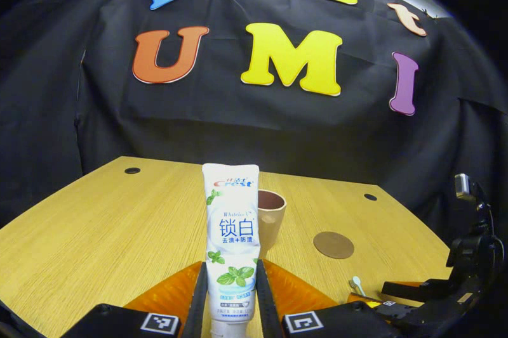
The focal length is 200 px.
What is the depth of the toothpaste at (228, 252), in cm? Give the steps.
Physical size ≈ 3.6 cm
Endpoints: (206, 253), (260, 252)
Size in the image = √((260 - 206)² + (253 - 252)²) = 54 px
Depth = focal length · physical size / size in the image = 200 · 3.6 / 54 = 13.3 cm
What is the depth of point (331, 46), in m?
0.49
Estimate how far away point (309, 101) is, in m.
0.59
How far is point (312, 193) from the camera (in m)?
0.55
